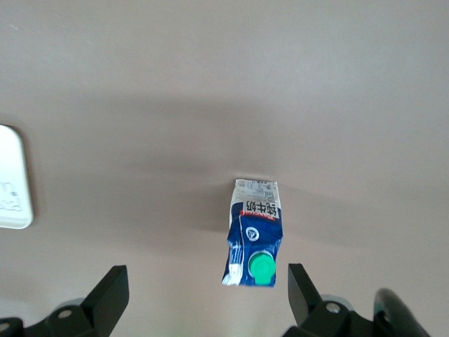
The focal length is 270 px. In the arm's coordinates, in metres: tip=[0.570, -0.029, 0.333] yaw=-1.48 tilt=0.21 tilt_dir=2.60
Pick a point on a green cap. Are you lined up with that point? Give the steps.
Green cap: at (262, 265)
Going straight down, the gripper lands at: (241, 150)
Error right in the image ≈ 0.037 m
Error up in the image ≈ -0.093 m
Image right, in the arm's axes = (cos(yaw), sin(yaw)) = (cos(-1.48), sin(-1.48)) = (0.091, -0.996)
Image up, in the arm's axes = (-sin(yaw), cos(yaw)) = (0.996, 0.091)
Move = error right × image right + error up × image up = 0.037 × (0.091, -0.996) + (-0.093) × (0.996, 0.091) = (-0.089, -0.045) m
New position = tip + move = (0.570, -0.029) + (-0.089, -0.045) = (0.481, -0.074) m
Distance to move = √((-0.089)² + (-0.045)²) = 0.100 m
Lined up (within 0.02 m)? 0.100 ≥ 0.02, so no
